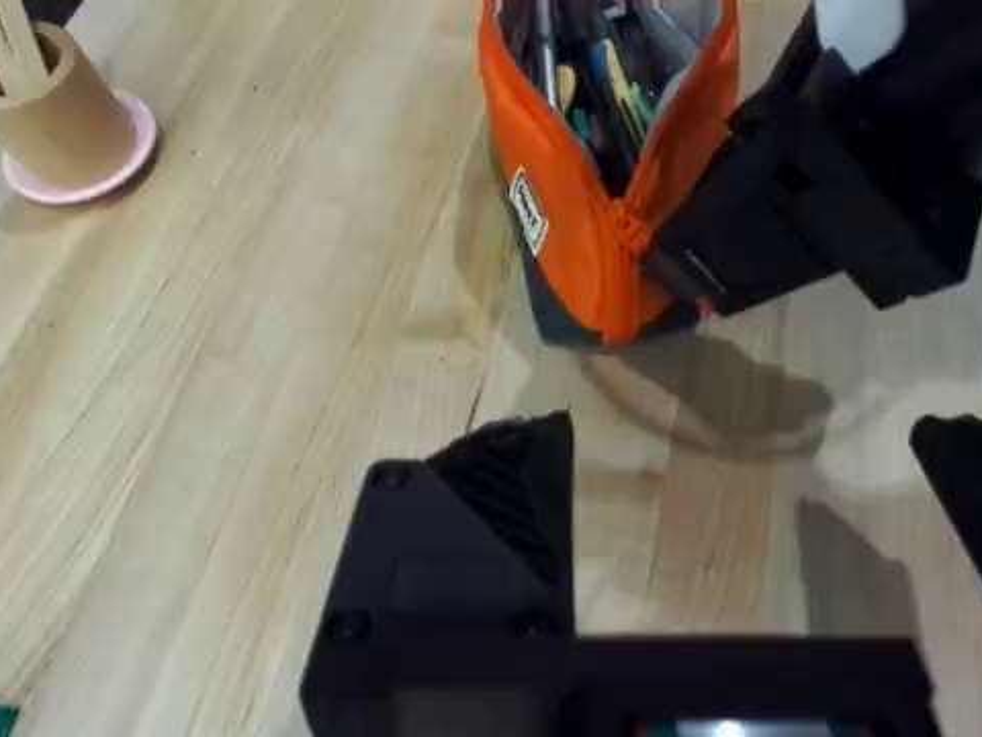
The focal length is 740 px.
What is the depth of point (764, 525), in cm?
31.5
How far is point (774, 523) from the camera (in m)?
0.315
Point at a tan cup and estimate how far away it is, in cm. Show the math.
Pixel: (50, 103)
Edges: (3, 146), (88, 61)
Span in the image = sqrt((88 - 3)^2 + (146 - 61)^2) = 120 px
Real span: about 5.8 cm
Depth = focal length * real span / span in the image = 740 * 5.8 / 120 = 35.8 cm
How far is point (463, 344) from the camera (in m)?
0.355
